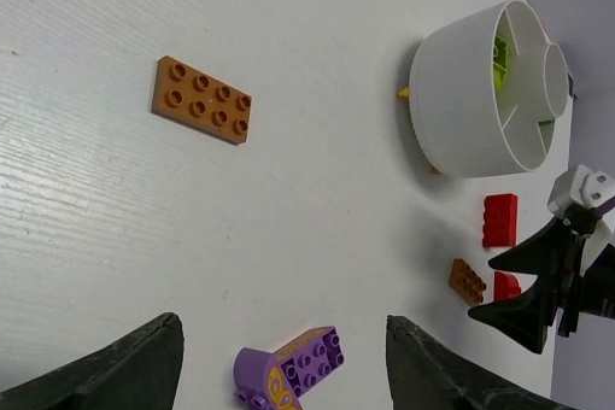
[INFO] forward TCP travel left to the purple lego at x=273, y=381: 2.2 in
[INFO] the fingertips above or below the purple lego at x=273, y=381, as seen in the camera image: above
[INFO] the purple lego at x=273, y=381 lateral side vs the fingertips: left
